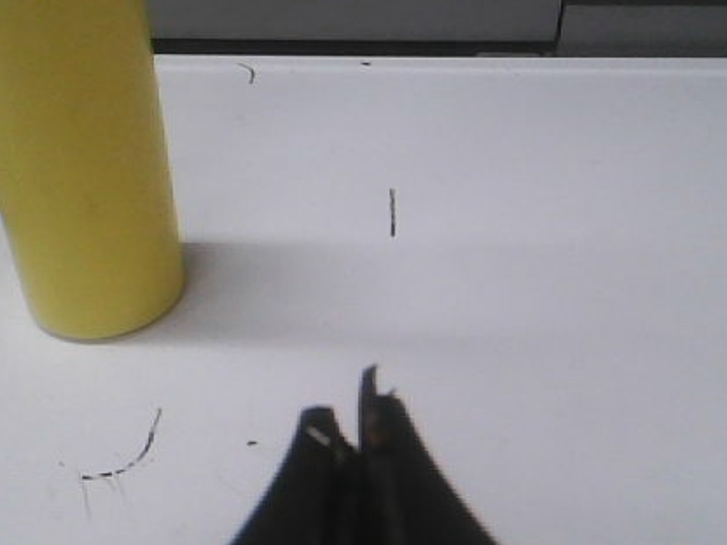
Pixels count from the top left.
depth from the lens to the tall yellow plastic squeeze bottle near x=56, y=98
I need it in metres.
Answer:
0.259
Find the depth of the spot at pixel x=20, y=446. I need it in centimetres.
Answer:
28.8
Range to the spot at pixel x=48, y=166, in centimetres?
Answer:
27.2
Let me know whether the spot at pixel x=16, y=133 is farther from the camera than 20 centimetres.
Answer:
Yes
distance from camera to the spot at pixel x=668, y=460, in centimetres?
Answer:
28.8
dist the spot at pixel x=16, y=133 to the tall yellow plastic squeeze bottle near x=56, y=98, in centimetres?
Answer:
1.9
